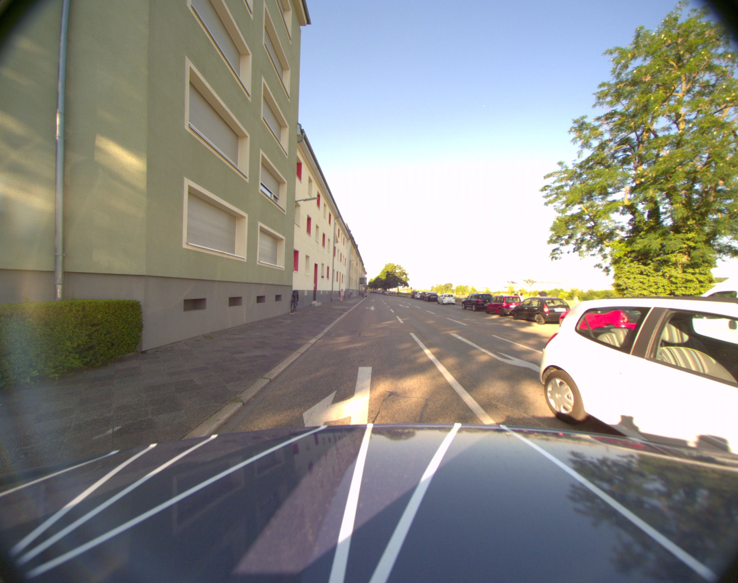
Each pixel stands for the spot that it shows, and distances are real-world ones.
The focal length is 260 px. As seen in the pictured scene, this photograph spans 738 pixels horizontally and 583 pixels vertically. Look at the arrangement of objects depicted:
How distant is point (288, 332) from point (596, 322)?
8943mm

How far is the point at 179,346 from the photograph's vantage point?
21.2ft

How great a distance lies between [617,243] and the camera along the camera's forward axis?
15.8 meters

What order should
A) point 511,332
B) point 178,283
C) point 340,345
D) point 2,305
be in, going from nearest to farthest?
1. point 2,305
2. point 178,283
3. point 340,345
4. point 511,332

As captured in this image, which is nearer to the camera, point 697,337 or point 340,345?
point 697,337

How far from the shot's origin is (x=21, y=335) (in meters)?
3.39

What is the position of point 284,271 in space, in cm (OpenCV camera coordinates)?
(-448, -121, 1349)

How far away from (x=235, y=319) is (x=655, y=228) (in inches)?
844

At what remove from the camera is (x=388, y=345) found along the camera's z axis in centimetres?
775

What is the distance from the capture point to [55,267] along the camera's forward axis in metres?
4.55

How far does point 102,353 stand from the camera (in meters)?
4.43

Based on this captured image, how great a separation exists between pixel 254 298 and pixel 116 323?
18.8 ft

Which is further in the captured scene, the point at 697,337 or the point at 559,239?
the point at 559,239

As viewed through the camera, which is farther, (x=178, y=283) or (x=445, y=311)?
(x=445, y=311)

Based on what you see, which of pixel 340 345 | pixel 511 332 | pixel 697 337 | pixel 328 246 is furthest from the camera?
pixel 328 246

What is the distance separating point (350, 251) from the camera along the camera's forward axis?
44.8 m

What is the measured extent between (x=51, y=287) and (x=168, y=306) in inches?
70.2

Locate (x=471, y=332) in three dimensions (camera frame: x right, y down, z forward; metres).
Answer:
(4.08, 1.56, 10.52)

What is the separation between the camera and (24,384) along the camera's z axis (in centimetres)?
341

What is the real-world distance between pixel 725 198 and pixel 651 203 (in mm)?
2887

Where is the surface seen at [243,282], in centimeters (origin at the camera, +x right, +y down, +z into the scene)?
(-459, -43, 932)

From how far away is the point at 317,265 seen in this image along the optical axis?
22666mm

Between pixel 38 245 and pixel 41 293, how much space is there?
0.83m
